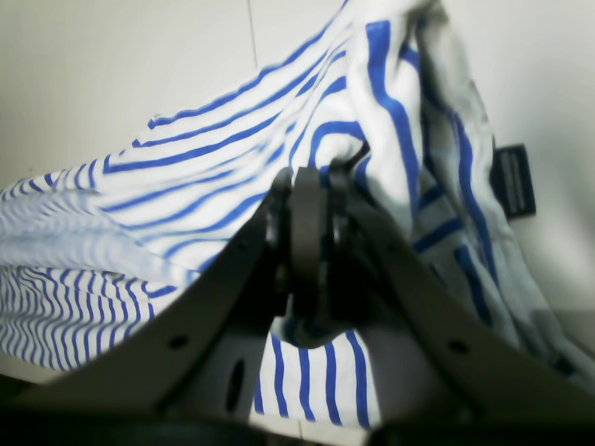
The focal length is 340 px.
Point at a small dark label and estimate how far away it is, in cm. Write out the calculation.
Location: (509, 175)
Endpoints: (504, 147), (517, 217)
Span in the image = sqrt((517 - 504)**2 + (217 - 147)**2) = 71 px
Actual span ~ 3.4 cm
Depth = focal length * actual span / span in the image = 340 * 3.4 / 71 = 16.3 cm
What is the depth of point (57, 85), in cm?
35.2
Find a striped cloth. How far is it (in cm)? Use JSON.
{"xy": [181, 183], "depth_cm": 23.6}
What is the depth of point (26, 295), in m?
0.38
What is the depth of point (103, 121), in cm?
31.4
